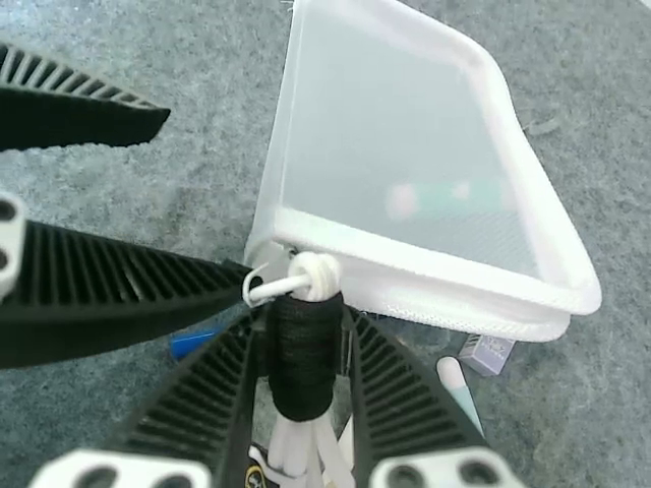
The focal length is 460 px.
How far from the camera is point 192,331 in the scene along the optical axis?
21.4 centimetres

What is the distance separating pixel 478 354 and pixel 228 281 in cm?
14.6

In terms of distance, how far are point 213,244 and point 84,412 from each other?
9.2cm

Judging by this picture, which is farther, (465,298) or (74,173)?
(74,173)

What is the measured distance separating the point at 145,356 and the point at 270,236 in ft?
0.38

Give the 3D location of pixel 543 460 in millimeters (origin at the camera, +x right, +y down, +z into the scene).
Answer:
(98, 101, 215)

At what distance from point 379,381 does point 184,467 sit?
0.04 m

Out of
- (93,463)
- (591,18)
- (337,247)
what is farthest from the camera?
(591,18)

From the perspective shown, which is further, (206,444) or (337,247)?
(337,247)

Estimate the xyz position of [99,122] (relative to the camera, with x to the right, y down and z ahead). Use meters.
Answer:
(-0.066, -0.034, 0.129)

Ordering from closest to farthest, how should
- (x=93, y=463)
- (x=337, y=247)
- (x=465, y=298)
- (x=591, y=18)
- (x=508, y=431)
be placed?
(x=93, y=463)
(x=337, y=247)
(x=465, y=298)
(x=508, y=431)
(x=591, y=18)

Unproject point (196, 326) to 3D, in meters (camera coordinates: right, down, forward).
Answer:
(-0.065, 0.039, 0.215)

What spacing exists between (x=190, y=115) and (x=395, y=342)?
21.3 centimetres

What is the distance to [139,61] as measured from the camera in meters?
0.28

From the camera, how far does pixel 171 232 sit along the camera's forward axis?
0.766 ft

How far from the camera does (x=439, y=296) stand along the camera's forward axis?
156 mm

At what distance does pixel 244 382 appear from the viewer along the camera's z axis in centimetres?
9.9

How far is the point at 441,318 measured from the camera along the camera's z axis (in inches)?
6.24

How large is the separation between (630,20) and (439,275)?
1.111 feet

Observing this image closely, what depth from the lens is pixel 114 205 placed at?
0.779ft

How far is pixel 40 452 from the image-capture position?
0.615 feet

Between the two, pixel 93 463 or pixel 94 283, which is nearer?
pixel 93 463

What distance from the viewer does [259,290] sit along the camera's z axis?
12.0cm
